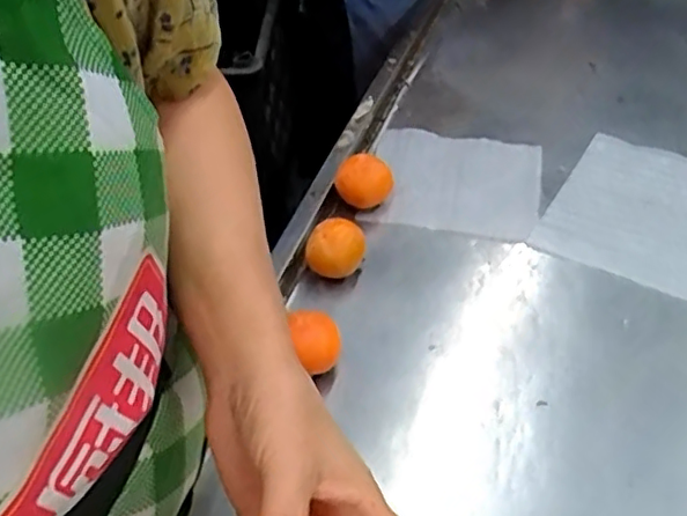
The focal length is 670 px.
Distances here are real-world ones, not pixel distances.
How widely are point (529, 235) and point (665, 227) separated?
0.126 m

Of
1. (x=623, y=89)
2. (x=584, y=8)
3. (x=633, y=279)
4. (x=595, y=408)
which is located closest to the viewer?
(x=595, y=408)

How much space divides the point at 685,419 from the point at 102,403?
42.6 centimetres

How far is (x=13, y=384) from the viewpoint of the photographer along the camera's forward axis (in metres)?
0.230

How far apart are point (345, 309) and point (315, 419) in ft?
0.920

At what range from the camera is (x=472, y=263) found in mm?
617

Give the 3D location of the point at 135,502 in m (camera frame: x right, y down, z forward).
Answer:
(-0.108, 0.127, 0.351)

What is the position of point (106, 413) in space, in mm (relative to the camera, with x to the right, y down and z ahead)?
(-97, 64, 277)

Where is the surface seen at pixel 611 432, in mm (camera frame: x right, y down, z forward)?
(200, 130, 504)

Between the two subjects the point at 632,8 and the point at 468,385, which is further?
the point at 632,8

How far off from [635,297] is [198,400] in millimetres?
382

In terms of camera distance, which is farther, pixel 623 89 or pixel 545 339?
pixel 623 89

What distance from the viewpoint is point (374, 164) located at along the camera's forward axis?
65.3cm

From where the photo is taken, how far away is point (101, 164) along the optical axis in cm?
26.1

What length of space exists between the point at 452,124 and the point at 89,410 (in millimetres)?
580

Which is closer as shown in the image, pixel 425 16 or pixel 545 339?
pixel 545 339

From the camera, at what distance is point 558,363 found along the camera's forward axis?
550mm

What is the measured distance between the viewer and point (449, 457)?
490mm

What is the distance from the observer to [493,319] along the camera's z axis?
579 mm

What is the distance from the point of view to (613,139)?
2.365 feet

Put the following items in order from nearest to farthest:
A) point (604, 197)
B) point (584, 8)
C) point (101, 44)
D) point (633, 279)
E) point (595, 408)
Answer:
1. point (101, 44)
2. point (595, 408)
3. point (633, 279)
4. point (604, 197)
5. point (584, 8)

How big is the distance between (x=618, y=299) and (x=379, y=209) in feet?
0.765

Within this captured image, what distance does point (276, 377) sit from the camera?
31.8 centimetres
